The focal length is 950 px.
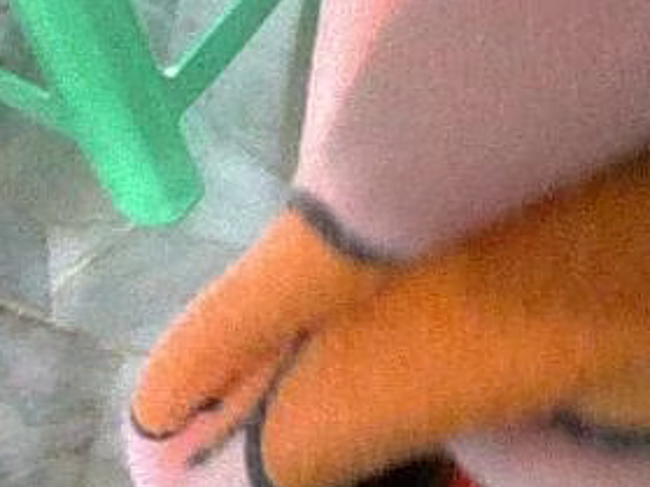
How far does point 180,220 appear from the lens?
32.78 inches

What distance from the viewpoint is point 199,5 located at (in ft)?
3.014

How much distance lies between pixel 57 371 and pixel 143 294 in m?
0.091

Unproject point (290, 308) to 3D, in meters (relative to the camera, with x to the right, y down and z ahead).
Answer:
(-0.002, 0.004, 0.060)

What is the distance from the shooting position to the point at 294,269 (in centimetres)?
5.9

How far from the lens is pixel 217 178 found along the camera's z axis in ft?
2.771

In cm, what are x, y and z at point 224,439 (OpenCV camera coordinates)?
(-0.7, 1.4, 6.6)

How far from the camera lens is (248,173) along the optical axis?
33.16 inches

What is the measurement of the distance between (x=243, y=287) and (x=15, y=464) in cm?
75.6

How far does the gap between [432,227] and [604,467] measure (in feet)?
0.057

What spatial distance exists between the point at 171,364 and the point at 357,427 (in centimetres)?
2.1

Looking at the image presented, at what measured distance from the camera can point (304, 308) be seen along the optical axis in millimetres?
59

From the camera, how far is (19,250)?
844mm

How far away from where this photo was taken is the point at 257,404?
2.52 inches

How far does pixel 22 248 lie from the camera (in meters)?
0.845

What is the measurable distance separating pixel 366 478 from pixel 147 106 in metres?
0.698

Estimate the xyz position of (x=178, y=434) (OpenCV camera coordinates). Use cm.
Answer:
(-1.1, 1.5, 7.3)
